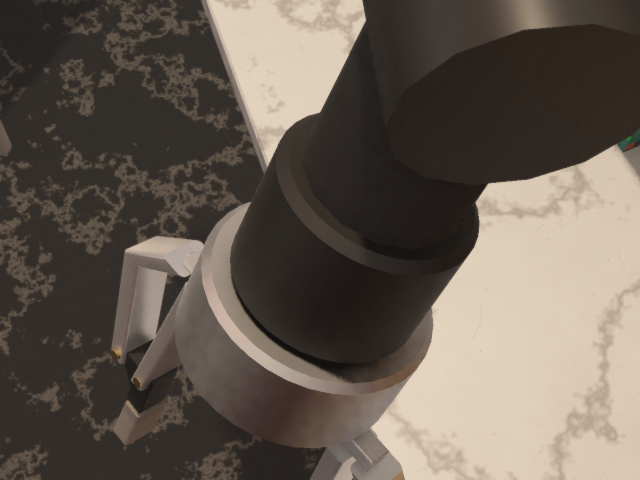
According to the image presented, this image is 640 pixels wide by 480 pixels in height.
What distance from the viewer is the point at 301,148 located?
312 mm

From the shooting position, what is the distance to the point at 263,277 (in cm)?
31.8

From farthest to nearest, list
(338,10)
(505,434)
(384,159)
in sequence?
(338,10) > (505,434) > (384,159)

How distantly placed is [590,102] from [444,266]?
72 mm

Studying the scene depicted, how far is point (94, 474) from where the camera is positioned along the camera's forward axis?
4.692 ft

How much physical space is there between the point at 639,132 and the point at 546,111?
58.0cm

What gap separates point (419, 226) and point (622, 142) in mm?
563

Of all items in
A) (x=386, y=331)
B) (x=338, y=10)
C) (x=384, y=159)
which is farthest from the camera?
(x=338, y=10)

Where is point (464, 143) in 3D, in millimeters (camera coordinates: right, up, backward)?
(35, 23, -261)

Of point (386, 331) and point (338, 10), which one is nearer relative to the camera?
point (386, 331)

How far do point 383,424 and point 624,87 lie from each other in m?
0.501

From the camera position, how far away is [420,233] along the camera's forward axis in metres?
0.297

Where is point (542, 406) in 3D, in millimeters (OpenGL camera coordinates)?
(150, -113, -731)

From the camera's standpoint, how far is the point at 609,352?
0.750 m

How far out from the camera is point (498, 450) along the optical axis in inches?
28.23

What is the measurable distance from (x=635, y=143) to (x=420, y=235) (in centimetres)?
56.5

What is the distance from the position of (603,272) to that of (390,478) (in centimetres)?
45.5

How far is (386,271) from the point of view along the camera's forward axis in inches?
11.67

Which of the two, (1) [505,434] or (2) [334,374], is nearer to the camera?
(2) [334,374]

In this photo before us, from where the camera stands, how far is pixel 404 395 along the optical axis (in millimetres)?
732

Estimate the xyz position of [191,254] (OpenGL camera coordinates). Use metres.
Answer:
(-0.046, -0.005, -0.388)

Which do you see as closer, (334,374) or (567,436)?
(334,374)

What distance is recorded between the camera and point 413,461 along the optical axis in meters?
0.712
